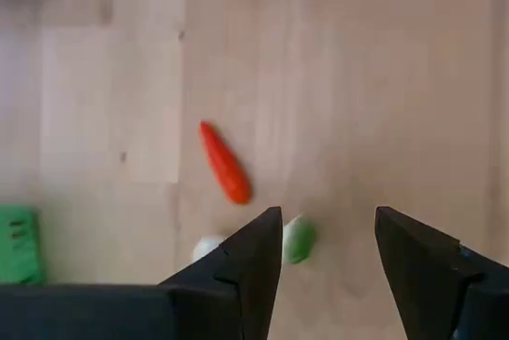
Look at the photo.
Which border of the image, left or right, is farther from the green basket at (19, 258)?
Right
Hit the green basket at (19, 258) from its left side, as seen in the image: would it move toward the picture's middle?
Yes
